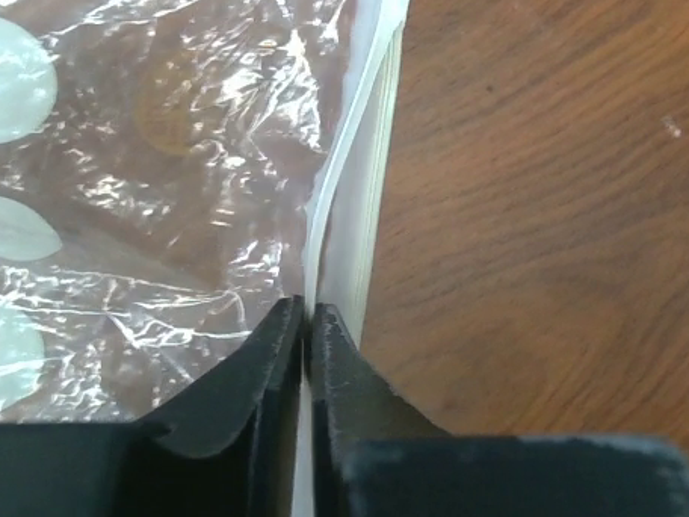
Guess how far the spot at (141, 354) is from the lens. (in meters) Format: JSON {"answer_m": 0.154}
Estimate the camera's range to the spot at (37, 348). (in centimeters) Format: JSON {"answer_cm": 15.1}
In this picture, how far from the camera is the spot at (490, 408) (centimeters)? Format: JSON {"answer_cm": 17.5}
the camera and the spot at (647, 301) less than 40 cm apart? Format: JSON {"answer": true}
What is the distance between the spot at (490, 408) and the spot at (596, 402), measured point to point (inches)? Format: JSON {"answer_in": 1.3}
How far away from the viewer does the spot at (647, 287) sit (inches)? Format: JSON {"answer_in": 7.2}
